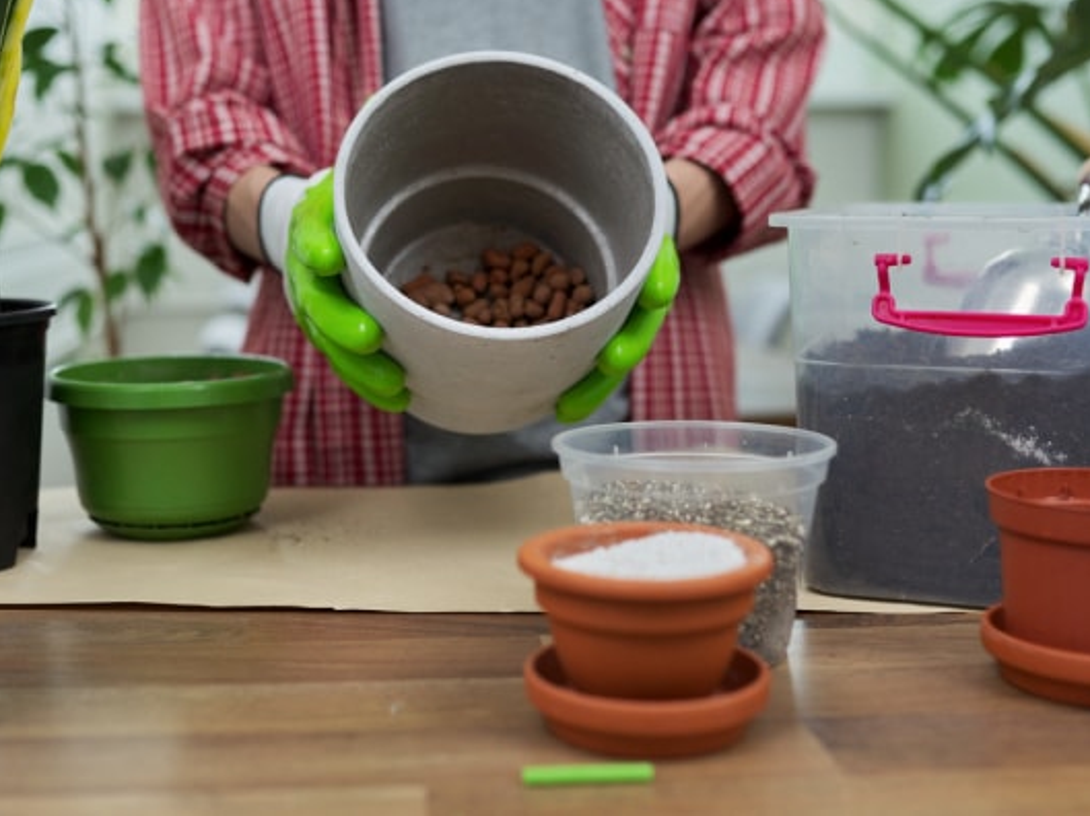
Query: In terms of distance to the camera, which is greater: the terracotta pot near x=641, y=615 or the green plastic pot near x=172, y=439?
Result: the green plastic pot
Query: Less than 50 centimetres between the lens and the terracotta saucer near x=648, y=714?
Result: no
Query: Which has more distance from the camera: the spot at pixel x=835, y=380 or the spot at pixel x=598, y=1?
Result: the spot at pixel x=598, y=1
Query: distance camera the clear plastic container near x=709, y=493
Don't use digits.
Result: one hundred sixteen centimetres
